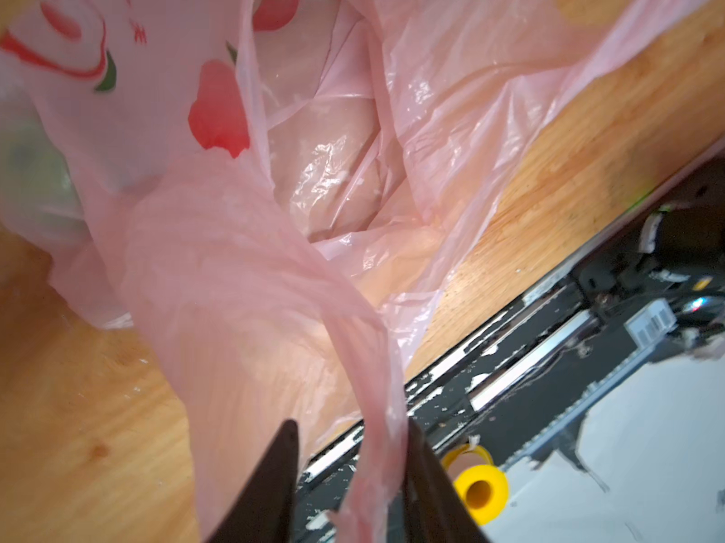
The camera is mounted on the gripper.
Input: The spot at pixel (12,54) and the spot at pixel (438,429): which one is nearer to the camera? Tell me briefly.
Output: The spot at pixel (12,54) is closer.
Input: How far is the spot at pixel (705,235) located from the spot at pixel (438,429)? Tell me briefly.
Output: 11.0 in
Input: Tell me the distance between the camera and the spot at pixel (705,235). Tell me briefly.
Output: Approximately 10.9 in.
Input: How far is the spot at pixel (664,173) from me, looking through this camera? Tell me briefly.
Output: 12.7 in or so.
